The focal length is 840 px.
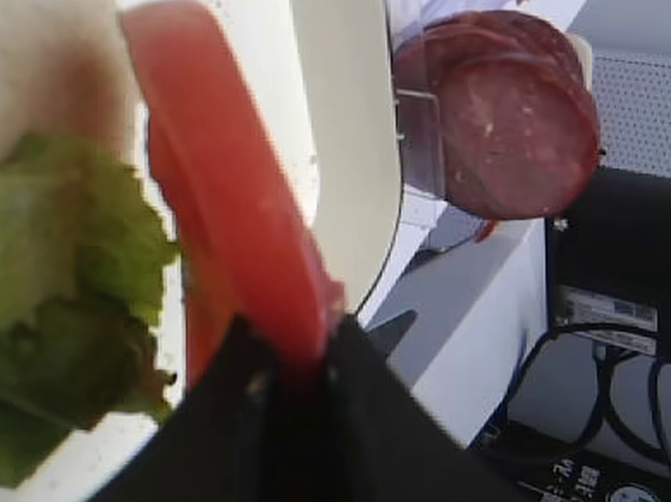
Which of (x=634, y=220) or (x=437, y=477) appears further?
(x=634, y=220)

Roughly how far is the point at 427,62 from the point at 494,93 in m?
0.023

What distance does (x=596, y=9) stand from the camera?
164.9 cm

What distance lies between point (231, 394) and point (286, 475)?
23 mm

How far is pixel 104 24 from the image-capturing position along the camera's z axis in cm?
14.5

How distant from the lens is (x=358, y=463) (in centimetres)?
8.0

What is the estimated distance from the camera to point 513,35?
0.248 m

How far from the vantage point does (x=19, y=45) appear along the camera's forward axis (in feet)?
0.427

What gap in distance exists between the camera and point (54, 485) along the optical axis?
187mm

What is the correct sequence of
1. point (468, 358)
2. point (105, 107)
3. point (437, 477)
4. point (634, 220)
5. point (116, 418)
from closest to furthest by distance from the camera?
point (437, 477), point (105, 107), point (116, 418), point (634, 220), point (468, 358)

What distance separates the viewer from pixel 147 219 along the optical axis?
0.145 m

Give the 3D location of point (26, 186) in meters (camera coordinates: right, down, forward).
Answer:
(-0.046, -0.010, 0.123)

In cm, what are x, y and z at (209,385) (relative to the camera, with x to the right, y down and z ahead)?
(-1.4, 1.5, 9.5)

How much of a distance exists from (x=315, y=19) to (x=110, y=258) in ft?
0.351

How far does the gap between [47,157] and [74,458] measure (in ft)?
0.276

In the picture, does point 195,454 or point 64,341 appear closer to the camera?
point 195,454

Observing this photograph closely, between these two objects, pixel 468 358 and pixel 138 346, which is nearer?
pixel 138 346

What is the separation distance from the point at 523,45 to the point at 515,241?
0.180 meters

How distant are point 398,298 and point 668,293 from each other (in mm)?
132

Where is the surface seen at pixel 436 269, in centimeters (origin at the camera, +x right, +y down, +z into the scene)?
(5.1, 0.9, 43.7)

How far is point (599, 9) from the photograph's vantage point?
164.8cm

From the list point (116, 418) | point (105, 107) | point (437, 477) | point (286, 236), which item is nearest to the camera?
point (437, 477)

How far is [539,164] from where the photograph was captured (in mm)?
246
